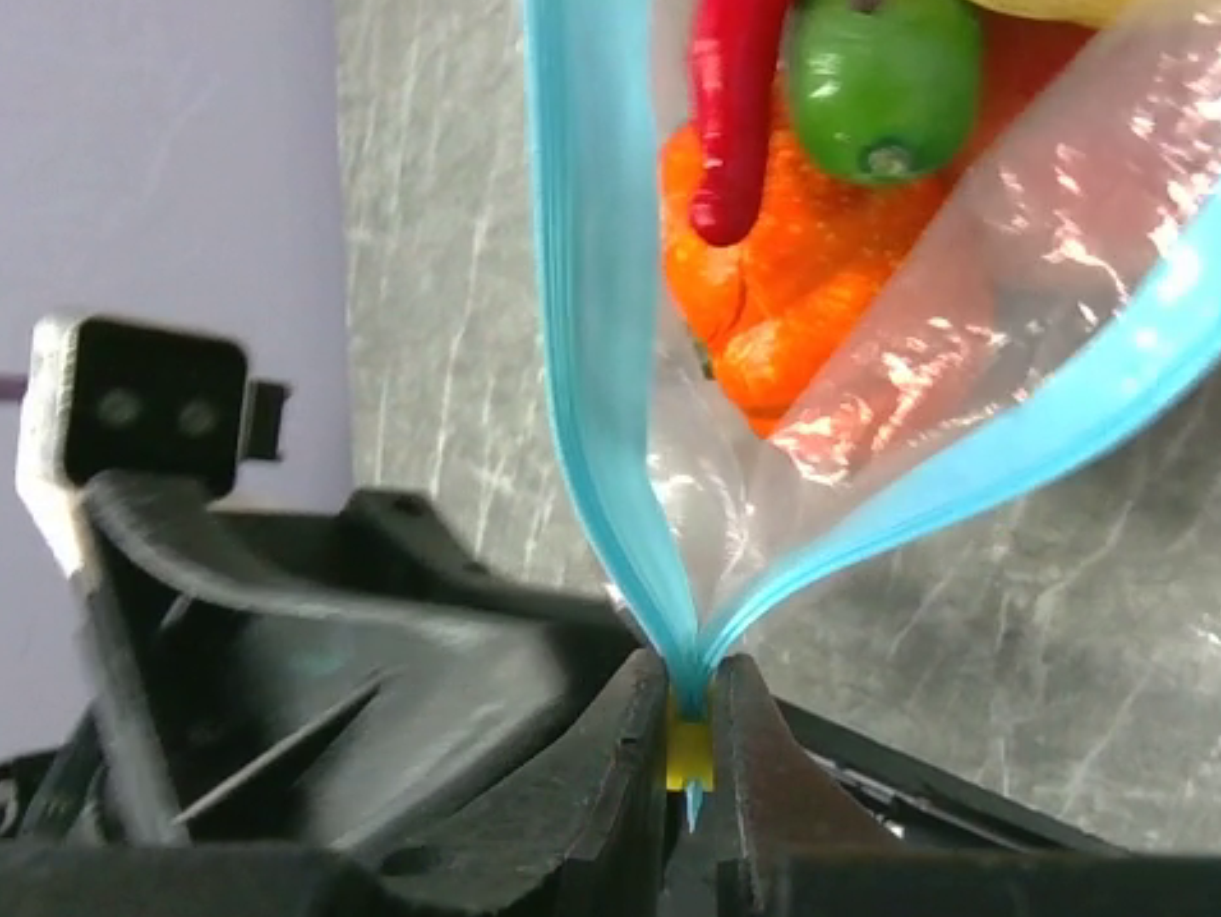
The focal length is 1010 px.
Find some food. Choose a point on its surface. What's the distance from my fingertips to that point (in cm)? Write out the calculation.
Where the fingertips would meet: pixel (690, 681), depth ≈ 14.9 cm
Food: pixel (887, 39), depth ≈ 15.2 cm
Forward = object depth − fingertip depth = 15.2 − 14.9 = 0.3 cm
Right of the fingertips ≈ 3.0 cm
Down from the fingertips ≈ -9.7 cm
Total distance = √(forward² + right² + down²) = √(0.3² + 3.0² + (-9.7)²) = 10.2 cm
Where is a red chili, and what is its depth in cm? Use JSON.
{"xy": [721, 215], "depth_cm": 15.9}
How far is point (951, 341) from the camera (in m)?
0.169
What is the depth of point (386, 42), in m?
0.556
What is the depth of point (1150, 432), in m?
0.254
